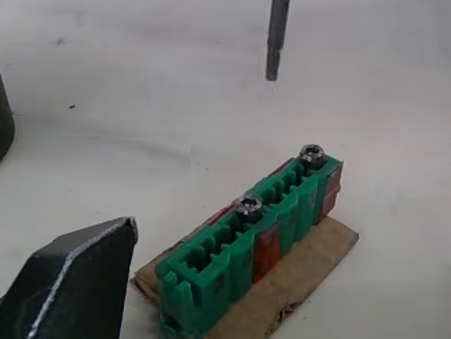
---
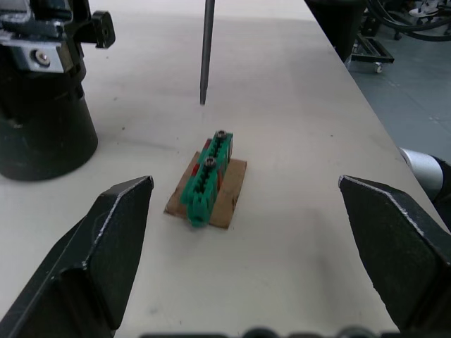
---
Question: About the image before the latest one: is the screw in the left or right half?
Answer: right

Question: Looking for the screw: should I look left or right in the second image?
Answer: left

